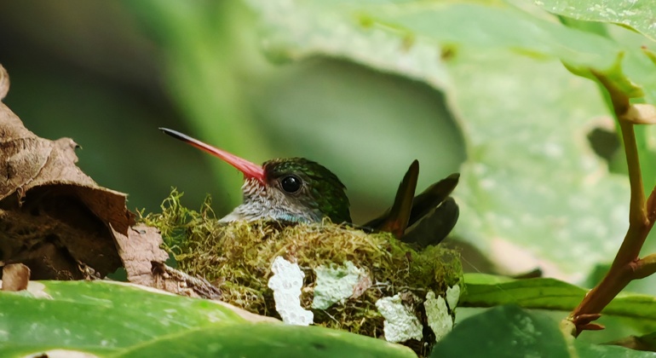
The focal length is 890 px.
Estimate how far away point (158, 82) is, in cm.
21.6
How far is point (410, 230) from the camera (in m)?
0.184
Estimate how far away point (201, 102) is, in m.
0.217
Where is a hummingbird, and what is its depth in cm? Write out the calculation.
Position in the image: (330, 197)
Opposite edges: (159, 128), (456, 220)
Size in the image = sqrt((456 - 159)^2 + (220 - 128)^2) = 311 px
Actual size: about 6.5 cm
Distance from the camera = focal length * actual size / size in the image = 890 * 6.5 / 311 = 18.6 cm
